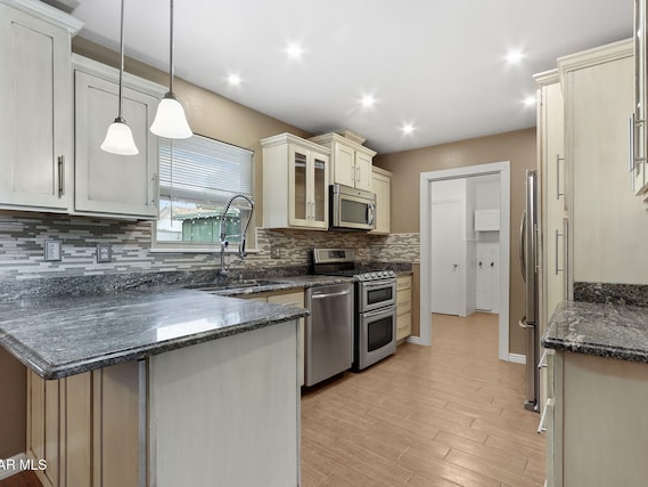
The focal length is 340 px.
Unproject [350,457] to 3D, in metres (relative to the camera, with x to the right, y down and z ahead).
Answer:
(0.15, 1.21, 1.92)

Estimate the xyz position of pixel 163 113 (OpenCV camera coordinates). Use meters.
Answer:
(-0.68, -0.55, 1.47)

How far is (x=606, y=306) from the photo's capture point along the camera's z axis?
157 cm

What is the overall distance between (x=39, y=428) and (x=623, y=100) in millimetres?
3270

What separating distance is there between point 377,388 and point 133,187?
2.37 metres

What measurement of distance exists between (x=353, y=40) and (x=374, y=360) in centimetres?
274

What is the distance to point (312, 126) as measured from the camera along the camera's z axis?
11.8ft

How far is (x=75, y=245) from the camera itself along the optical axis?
80.5 inches

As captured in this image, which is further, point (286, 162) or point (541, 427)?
point (286, 162)

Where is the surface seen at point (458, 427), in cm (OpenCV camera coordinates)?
(89, 121, 222)

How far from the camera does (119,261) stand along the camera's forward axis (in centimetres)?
223

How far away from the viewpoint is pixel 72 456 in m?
1.30

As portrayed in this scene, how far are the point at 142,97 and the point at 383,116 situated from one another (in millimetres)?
2105

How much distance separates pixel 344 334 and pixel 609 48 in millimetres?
2585

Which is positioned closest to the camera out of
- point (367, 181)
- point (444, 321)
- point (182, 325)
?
point (182, 325)

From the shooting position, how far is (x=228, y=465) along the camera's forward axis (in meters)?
1.12

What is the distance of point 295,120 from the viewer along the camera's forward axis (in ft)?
11.3

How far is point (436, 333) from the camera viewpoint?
15.5ft

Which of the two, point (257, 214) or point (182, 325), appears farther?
point (257, 214)

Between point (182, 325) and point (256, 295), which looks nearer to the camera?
point (182, 325)

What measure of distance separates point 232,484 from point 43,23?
7.25ft

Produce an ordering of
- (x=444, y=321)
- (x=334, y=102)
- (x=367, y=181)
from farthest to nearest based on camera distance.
(x=444, y=321) > (x=367, y=181) > (x=334, y=102)

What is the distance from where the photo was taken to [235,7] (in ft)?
6.08
